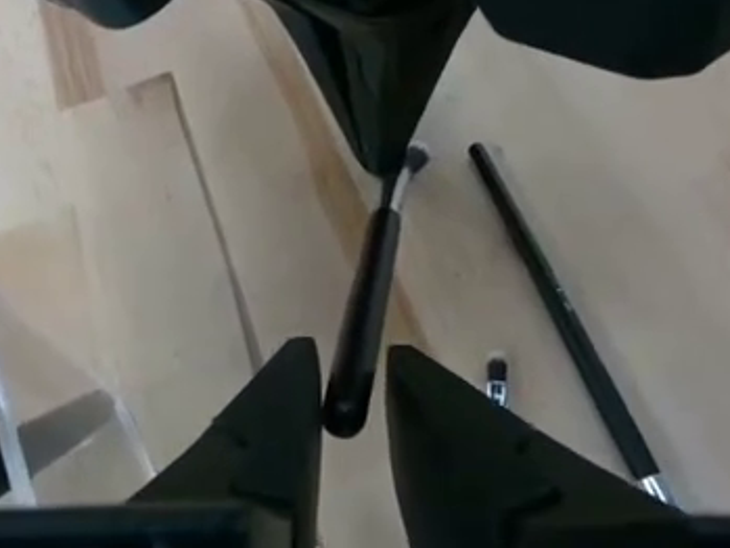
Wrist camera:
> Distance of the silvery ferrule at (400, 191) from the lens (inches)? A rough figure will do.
8 in.
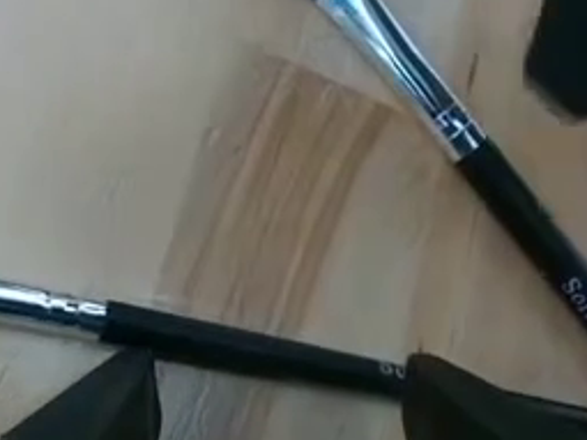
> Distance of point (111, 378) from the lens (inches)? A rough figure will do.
4 in.
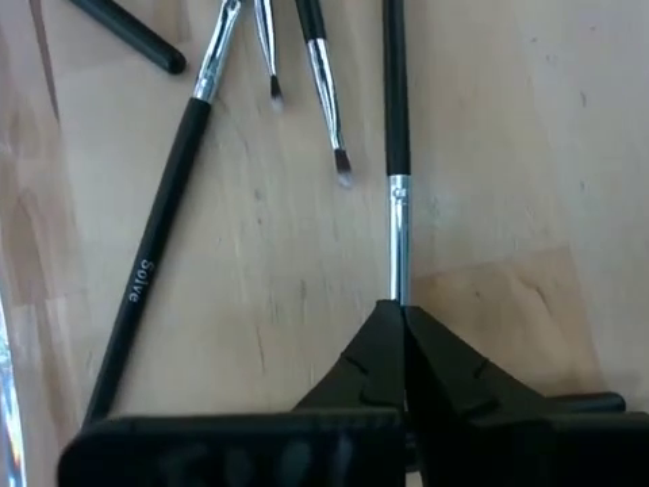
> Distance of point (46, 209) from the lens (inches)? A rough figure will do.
5 in.
